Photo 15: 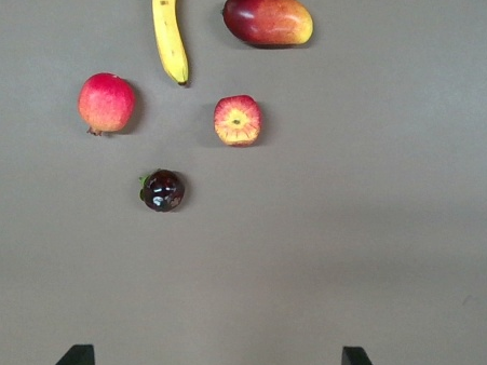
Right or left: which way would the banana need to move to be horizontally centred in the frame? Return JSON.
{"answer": "right"}
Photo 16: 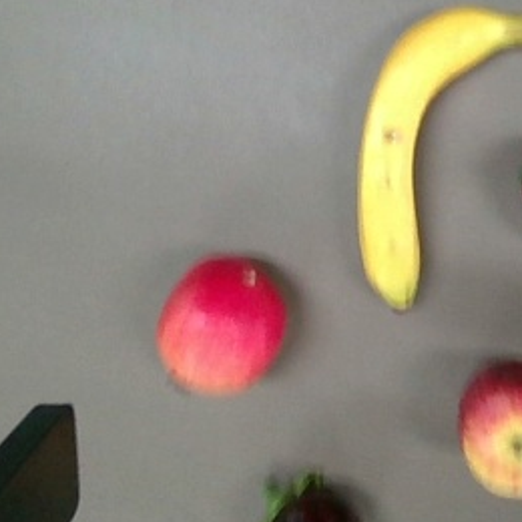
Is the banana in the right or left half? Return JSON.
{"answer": "right"}
